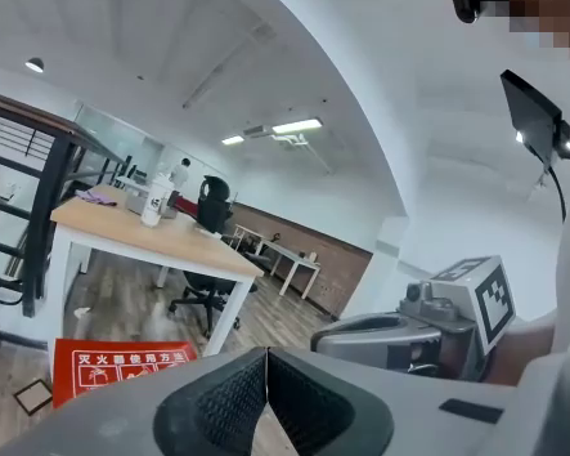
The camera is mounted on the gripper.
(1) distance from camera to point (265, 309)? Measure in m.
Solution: Roughly 2.420 metres
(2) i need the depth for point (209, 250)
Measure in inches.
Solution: Roughly 31.7 inches
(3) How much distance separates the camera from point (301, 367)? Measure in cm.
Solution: Roughly 7.4 centimetres
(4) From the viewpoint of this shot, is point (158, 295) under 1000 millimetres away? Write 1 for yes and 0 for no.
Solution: 0
